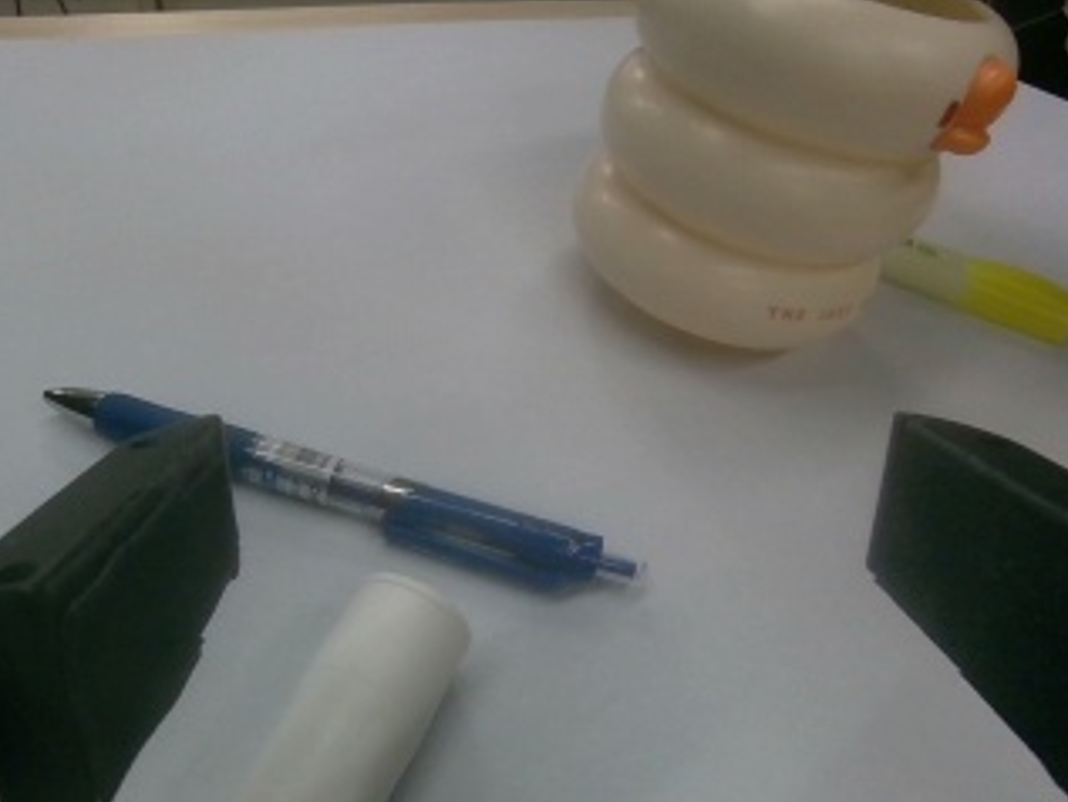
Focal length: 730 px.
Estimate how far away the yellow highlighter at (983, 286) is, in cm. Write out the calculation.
Physical span ≈ 2.3 cm
Edges: (973, 314), (993, 260)
Apparent span = √((993 - 973)² + (314 - 260)²) = 58 px
Depth = focal length × physical span / apparent span = 730 × 2.3 / 58 = 28.9 cm
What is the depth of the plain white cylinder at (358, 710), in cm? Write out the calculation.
Physical span ≈ 2.3 cm
Edges: (300, 678), (418, 744)
Apparent span = √((418 - 300)² + (744 - 678)²) = 135 px
Depth = focal length × physical span / apparent span = 730 × 2.3 / 135 = 12.4 cm
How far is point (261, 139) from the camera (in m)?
0.30
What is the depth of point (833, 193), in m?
0.19
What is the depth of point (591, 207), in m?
0.23
